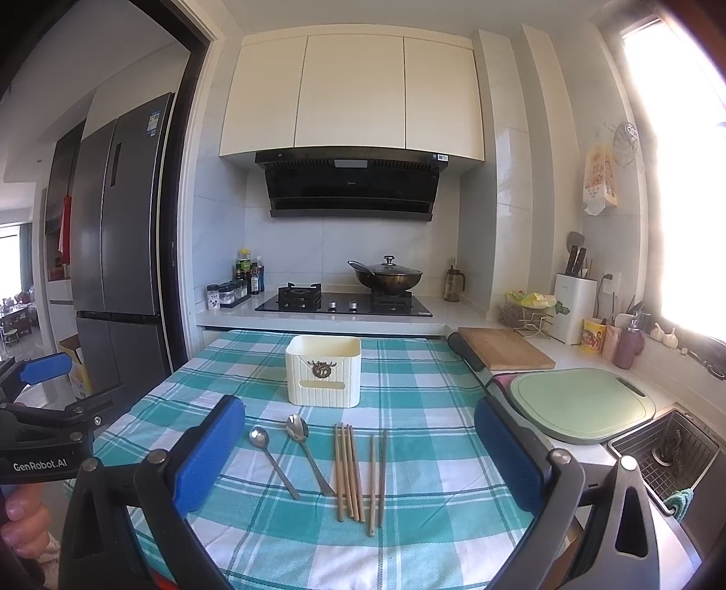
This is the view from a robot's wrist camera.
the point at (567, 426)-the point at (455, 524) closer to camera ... The point at (455, 524).
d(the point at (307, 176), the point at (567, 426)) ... 140.3 cm.
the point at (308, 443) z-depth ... 46.4 cm.
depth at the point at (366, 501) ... 34.0 cm.
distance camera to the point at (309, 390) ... 57.5 cm.
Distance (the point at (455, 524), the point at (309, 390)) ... 39.6 cm.
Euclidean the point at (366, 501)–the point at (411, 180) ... 134.0 cm.
